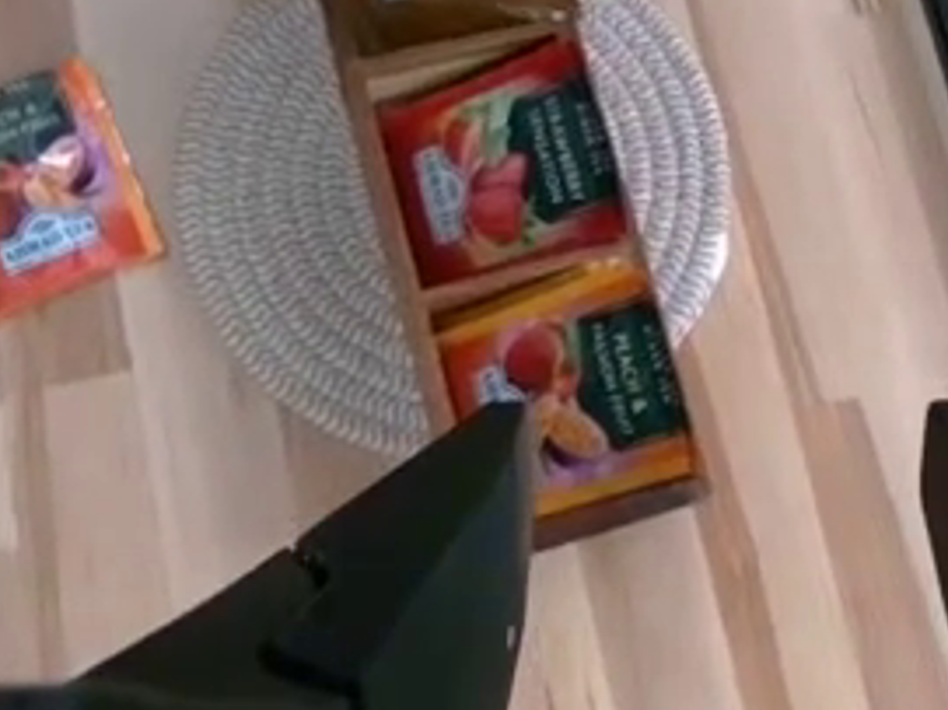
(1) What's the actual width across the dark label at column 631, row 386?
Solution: 3 cm
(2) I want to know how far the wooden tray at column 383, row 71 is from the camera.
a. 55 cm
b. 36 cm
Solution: b
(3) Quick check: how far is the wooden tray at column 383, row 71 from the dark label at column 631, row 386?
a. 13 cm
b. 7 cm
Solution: a
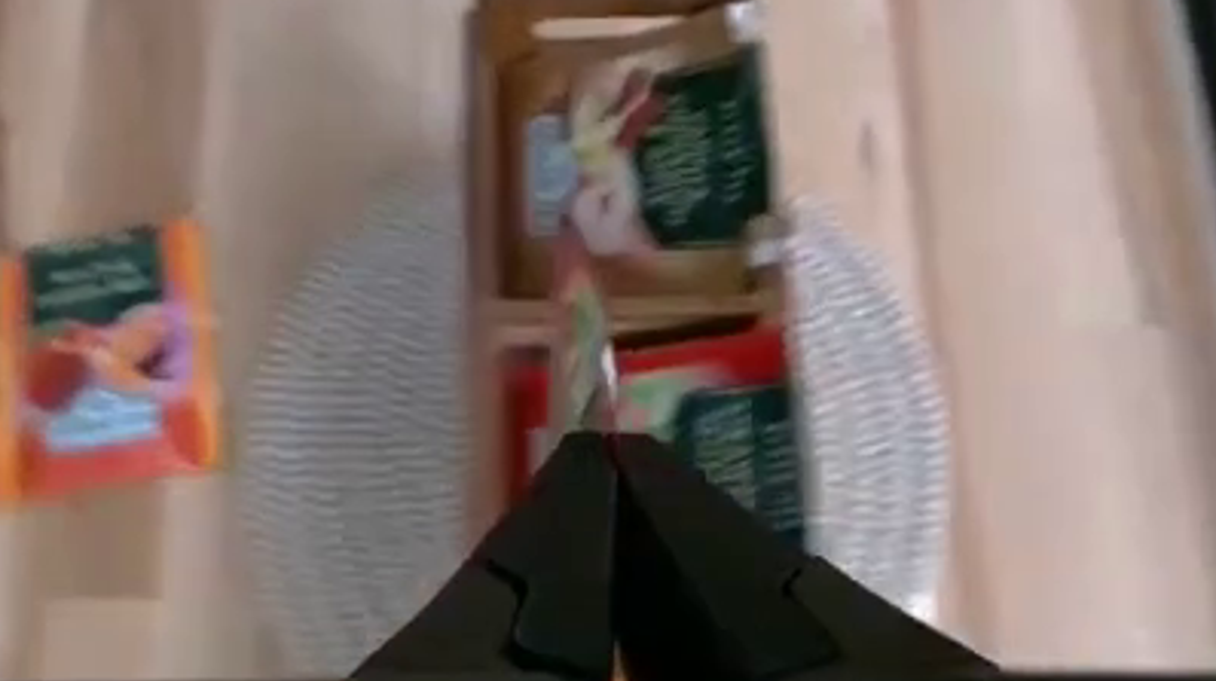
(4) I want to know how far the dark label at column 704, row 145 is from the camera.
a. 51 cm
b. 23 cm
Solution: b
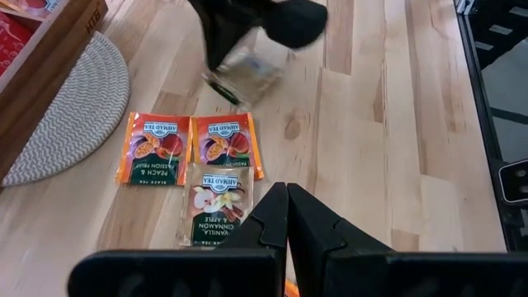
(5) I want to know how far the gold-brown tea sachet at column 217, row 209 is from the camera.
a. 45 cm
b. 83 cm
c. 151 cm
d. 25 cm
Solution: d
